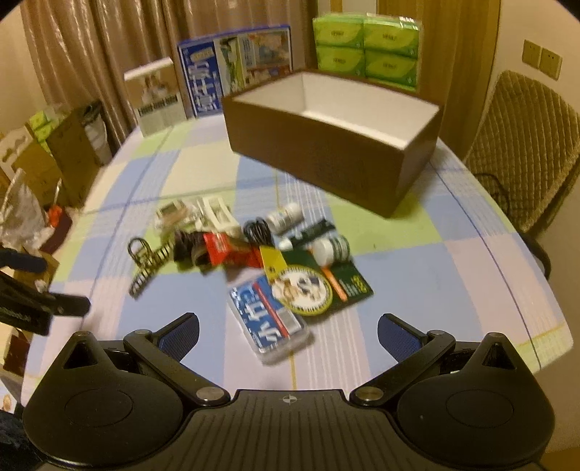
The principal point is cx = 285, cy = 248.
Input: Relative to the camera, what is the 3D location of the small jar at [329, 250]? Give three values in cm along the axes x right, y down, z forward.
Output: (4.6, 0.0, 30.0)
